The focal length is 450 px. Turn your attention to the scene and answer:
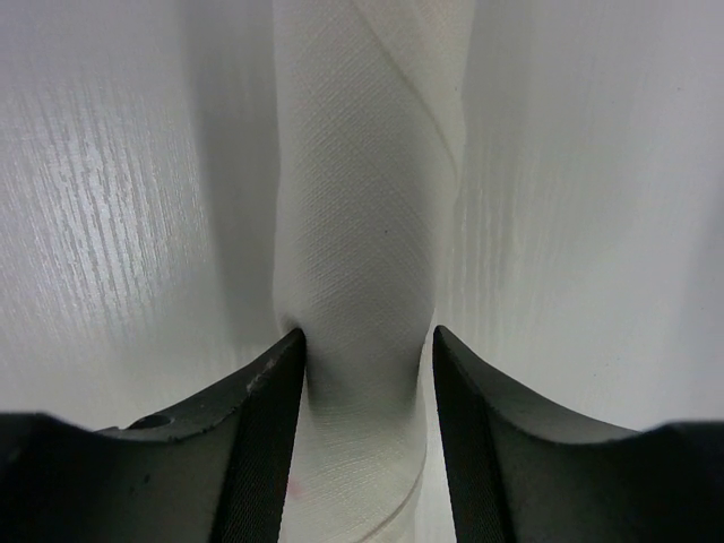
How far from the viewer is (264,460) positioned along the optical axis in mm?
93

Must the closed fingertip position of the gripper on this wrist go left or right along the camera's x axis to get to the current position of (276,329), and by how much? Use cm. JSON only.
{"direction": "left", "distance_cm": 2.8}

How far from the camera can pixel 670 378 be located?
220 mm

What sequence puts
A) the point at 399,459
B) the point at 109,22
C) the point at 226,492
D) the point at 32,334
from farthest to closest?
the point at 399,459 → the point at 32,334 → the point at 109,22 → the point at 226,492

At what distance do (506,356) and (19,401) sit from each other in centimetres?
16.8

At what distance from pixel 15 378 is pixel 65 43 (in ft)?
0.308

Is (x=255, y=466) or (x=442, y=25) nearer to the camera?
(x=255, y=466)

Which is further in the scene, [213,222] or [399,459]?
[399,459]

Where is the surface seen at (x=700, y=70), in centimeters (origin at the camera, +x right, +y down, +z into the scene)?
(11.3, -6.9, 14.9)

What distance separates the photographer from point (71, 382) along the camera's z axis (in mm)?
133

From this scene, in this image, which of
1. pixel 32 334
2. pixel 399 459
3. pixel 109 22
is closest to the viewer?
pixel 109 22

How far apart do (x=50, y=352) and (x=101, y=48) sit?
8.5 centimetres

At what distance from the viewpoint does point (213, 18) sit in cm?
10.5

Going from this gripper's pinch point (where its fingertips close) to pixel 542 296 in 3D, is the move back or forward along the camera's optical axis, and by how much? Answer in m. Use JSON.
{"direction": "forward", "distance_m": 0.023}

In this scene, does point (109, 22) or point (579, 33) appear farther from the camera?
point (579, 33)

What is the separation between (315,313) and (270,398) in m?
0.034

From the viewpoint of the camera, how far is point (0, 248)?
0.113 meters

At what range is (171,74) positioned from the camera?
107 mm

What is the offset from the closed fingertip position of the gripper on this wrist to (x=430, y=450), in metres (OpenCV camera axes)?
(0.029, 0.059, 0.043)

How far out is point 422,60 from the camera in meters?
0.110

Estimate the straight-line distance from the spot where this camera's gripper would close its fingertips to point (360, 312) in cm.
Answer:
2.6

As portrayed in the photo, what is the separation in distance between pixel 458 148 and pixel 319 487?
0.119 metres

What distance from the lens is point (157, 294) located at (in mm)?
129

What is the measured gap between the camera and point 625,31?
0.444 feet

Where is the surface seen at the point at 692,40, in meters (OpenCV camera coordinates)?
(0.106, -0.076, 0.143)

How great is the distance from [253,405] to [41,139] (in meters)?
0.083

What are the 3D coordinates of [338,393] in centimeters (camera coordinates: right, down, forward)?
(-0.9, 3.6, 13.5)
